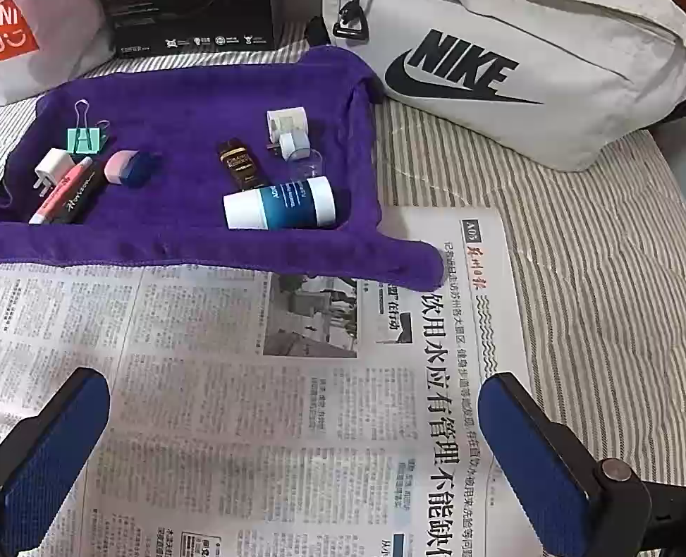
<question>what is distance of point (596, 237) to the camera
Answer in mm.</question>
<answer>335 mm</answer>
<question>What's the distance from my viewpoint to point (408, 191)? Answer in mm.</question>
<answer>350 mm</answer>
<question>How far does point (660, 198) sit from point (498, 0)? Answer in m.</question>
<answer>0.267 m</answer>
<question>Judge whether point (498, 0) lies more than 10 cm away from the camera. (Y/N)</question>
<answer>Y</answer>
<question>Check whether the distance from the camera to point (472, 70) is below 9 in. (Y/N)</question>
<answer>N</answer>
